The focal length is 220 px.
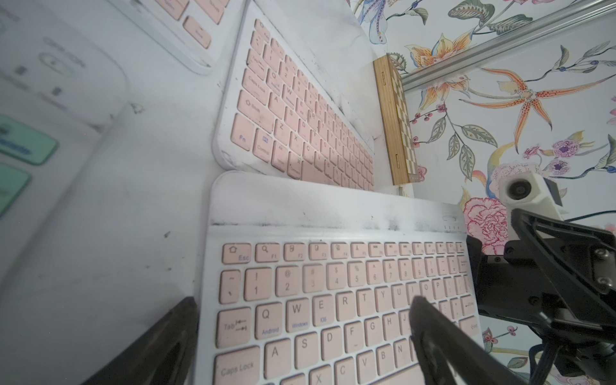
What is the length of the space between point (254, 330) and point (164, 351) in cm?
3.8

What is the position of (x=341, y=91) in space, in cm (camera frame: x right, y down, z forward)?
(4.5, -11.3, 27.0)

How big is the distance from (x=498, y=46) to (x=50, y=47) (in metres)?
0.783

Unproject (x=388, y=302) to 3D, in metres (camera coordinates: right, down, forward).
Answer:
(0.055, 0.071, 0.143)

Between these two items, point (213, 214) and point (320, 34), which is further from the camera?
point (320, 34)

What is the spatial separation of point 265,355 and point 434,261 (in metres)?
0.145

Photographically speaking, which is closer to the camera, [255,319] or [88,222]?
[88,222]

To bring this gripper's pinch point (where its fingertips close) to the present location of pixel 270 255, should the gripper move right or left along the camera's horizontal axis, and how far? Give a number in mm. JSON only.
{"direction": "left", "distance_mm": 18}

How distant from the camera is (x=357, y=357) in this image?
124 mm

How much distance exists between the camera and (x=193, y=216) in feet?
0.337

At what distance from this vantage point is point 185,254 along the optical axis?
9.7 centimetres

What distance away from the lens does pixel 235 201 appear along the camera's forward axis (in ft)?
0.360

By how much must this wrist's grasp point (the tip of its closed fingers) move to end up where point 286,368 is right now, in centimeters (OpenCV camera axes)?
(-0.9, 3.1, 0.8)

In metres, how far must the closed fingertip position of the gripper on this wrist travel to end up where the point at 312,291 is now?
0.024

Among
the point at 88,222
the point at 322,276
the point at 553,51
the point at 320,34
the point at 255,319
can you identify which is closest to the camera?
the point at 88,222

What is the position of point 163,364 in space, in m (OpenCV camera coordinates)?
(-0.052, 0.060, 0.079)

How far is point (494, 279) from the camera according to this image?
0.658 ft

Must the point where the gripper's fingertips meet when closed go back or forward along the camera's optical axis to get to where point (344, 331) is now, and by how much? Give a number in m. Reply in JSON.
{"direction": "forward", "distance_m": 0.029}

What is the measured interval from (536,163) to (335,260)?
64.2 cm

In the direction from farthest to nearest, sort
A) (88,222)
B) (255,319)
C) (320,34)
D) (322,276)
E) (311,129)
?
(320,34), (311,129), (322,276), (255,319), (88,222)

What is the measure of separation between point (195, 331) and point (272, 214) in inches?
2.32

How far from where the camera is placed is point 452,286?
0.181 metres

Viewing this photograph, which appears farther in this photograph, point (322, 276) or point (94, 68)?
point (322, 276)

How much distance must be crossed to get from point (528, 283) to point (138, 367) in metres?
0.263

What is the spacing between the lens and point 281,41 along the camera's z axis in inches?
6.79

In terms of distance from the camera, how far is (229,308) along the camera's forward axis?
9.8 cm

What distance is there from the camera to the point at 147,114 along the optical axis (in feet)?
0.305
